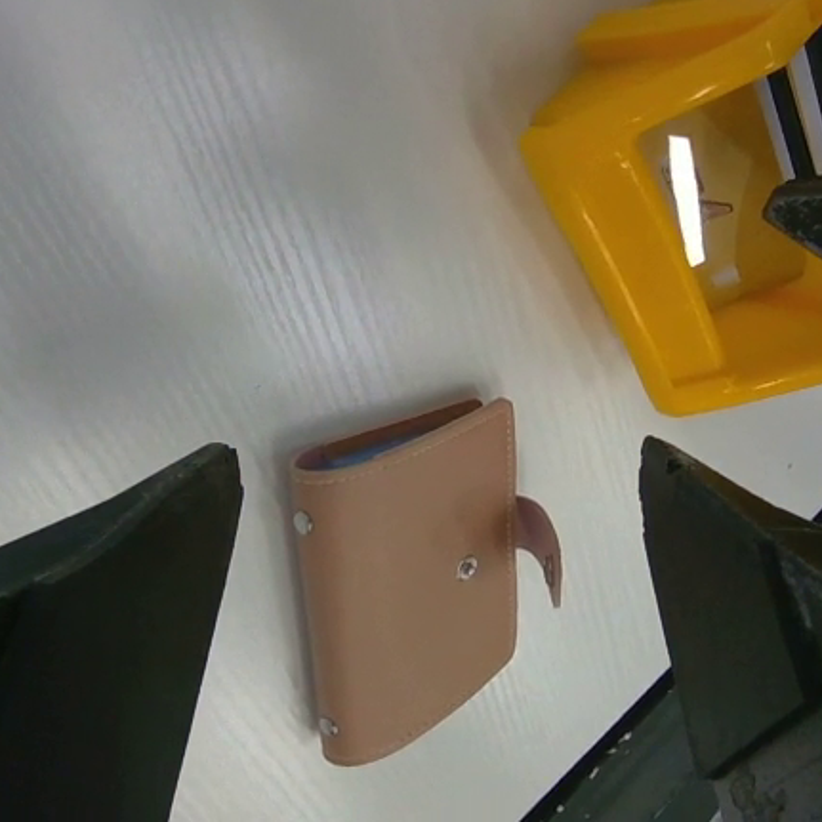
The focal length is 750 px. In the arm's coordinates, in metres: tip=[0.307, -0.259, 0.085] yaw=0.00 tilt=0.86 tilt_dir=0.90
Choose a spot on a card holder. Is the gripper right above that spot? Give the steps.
Card holder: pixel (411, 517)
Going straight down, the gripper lands at: (289, 386)
Offset right in the image ≈ 0.029 m
Offset up in the image ≈ -0.042 m
Image right, in the arm's axes = (cos(yaw), sin(yaw)) = (cos(0.00), sin(0.00)) = (1.000, 0.000)
Image up, in the arm's axes = (-sin(yaw), cos(yaw)) = (0.000, 1.000)
Move = offset right · image right + offset up · image up = 0.029 · (1.000, 0.000) + (-0.042) · (0.000, 1.000) = (0.029, -0.042) m
Goal = tip + move = (0.307, -0.259) + (0.029, -0.042) = (0.336, -0.301) m
Length of the move = √(0.029² + (-0.042)²) = 0.051 m
Lined up (within 0.02 m)? 0.051 ≥ 0.02, so no
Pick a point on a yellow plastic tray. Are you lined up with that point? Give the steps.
Yellow plastic tray: pixel (740, 10)
Going straight down, the gripper lands at: (289, 386)
Offset right in the image ≈ 0.100 m
Offset up in the image ≈ 0.097 m
Image right, in the arm's axes = (cos(yaw), sin(yaw)) = (cos(0.00), sin(0.00)) = (1.000, 0.000)
Image up, in the arm's axes = (-sin(yaw), cos(yaw)) = (0.000, 1.000)
Move = offset right · image right + offset up · image up = 0.100 · (1.000, 0.000) + 0.097 · (0.000, 1.000) = (0.100, 0.097) m
Goal = tip + move = (0.307, -0.259) + (0.100, 0.097) = (0.407, -0.162) m
Length of the move = √(0.100² + 0.097²) = 0.139 m
Lined up (within 0.02 m)? 0.139 ≥ 0.02, so no
